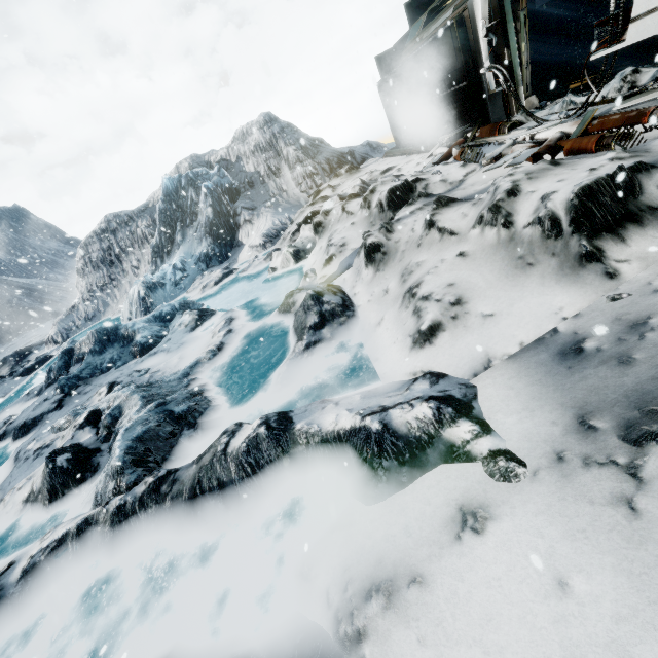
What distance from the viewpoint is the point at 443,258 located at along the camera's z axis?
4898 mm

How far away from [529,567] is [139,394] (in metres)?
6.54

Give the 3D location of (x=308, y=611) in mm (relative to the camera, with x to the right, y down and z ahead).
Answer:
(-161, 2265, 2641)

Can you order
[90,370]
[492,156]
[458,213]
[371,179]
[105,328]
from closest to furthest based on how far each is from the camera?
[458,213] < [492,156] < [90,370] < [105,328] < [371,179]

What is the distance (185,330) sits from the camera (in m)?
9.73

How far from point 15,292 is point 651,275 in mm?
50673

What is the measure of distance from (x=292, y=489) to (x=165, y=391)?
4.00 metres

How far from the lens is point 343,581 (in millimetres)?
2605

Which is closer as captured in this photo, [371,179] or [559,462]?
[559,462]

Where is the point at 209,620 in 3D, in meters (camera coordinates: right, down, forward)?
(-1.10, 2.67, 3.01)

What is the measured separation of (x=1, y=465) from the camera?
8.33 metres

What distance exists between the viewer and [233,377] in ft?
22.1

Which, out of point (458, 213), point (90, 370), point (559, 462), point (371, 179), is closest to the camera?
point (559, 462)

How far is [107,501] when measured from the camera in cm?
444

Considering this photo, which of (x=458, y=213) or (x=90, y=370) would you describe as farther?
(x=90, y=370)

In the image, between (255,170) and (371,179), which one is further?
(255,170)

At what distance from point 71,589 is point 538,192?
7466mm

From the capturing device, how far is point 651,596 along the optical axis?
1.61 metres

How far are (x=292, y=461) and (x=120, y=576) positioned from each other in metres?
2.39

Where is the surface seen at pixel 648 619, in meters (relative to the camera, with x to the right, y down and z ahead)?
(1.52, 1.39, 1.57)

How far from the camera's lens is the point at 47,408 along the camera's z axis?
351 inches

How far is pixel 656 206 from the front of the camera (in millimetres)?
3416

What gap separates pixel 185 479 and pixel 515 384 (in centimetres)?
402
